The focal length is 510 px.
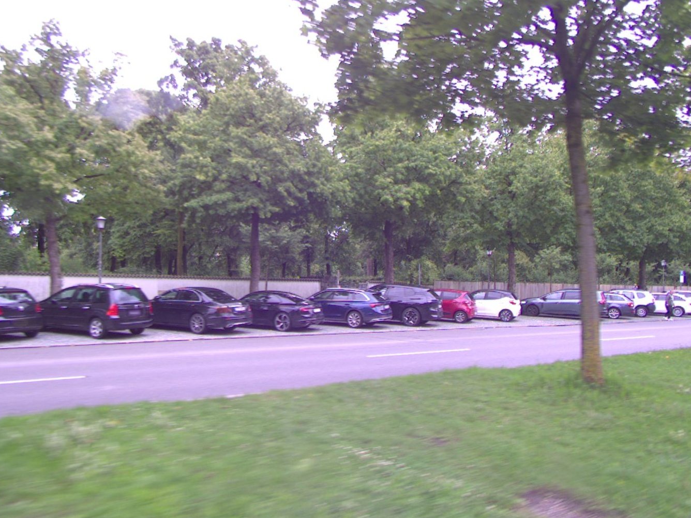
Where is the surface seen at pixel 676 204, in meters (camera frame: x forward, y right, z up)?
(35.60, 21.69, 3.39)

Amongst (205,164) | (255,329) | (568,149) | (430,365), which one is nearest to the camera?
(568,149)

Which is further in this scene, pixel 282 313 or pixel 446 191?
pixel 446 191

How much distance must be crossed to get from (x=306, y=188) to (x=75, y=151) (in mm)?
8352

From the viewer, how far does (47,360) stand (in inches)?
381

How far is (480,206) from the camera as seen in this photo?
32394 millimetres

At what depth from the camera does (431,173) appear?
22.5m

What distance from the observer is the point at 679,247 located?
42.5m

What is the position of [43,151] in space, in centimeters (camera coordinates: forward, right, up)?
(1496, -918, 317)

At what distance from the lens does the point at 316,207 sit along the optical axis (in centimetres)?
2284

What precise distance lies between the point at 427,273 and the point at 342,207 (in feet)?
66.6

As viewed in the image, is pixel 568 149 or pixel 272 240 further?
pixel 272 240

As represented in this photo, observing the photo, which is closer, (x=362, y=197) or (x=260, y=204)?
(x=260, y=204)

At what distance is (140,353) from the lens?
10852mm

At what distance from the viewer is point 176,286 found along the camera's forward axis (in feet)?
101

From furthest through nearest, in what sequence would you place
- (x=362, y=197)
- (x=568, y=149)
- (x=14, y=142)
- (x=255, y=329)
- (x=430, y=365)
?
(x=362, y=197)
(x=255, y=329)
(x=14, y=142)
(x=430, y=365)
(x=568, y=149)

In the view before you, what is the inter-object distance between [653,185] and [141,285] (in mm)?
32611

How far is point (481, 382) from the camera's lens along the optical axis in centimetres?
680

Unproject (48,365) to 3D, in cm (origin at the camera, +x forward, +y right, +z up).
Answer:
(898, -551, -189)

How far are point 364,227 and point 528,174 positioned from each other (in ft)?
33.0

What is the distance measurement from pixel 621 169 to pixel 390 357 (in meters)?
5.36

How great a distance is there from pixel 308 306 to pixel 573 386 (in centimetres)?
1261

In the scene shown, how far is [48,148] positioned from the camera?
50.7ft
